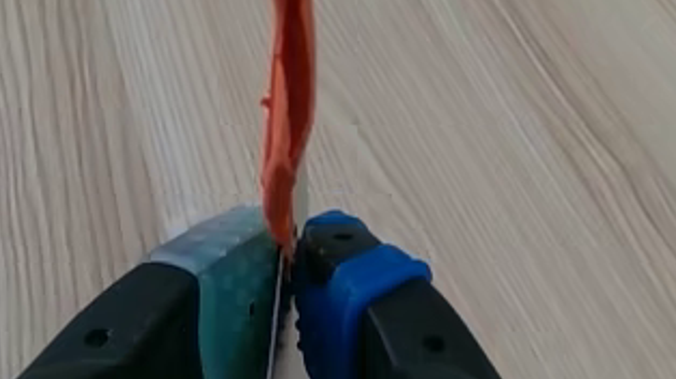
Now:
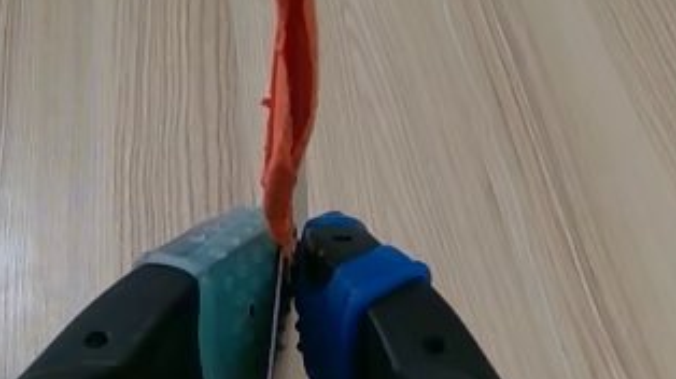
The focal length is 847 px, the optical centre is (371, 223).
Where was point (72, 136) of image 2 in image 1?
out of view
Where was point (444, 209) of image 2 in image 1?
[351, 4]
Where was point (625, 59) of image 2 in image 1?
out of view
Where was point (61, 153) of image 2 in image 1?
out of view
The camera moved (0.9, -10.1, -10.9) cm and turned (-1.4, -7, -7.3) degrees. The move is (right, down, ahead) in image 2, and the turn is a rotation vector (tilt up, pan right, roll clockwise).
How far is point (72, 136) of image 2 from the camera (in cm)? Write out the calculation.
Same point in image 1: out of view, so can't triangulate
Estimated depth ~ 52.3 cm
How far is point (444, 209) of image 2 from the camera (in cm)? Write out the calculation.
Same point in image 1: (351, 4)
Lens distortion: small
Corrected for the turn = (351, 4) rotated by (1.4, 7, 7.3) degrees = (484, -14)
Shift in y = -14 - 209 = -223 px
Pixels from centre = -14 - 223 = -237 px
Depth = (focal length * move down - pixels from centre * move ahead) / shift = (847 * (-10.1) - (-237) * (-10.9)) / (-223) = (-8554.7 - 2583.3) / (-223) = -11138 / (-223) = 49.9 cm
